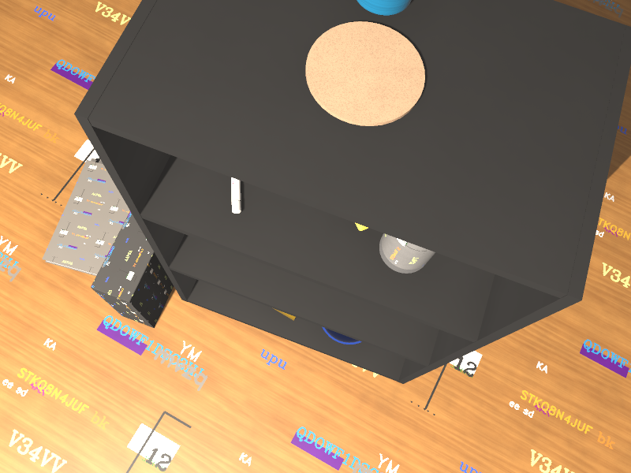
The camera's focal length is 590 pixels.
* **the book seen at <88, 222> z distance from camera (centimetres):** 105.0
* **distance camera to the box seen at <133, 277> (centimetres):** 84.2
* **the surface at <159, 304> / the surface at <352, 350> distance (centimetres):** 33.5
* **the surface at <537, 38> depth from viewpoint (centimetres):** 51.6
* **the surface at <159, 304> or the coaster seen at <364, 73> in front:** coaster seen at <364, 73>
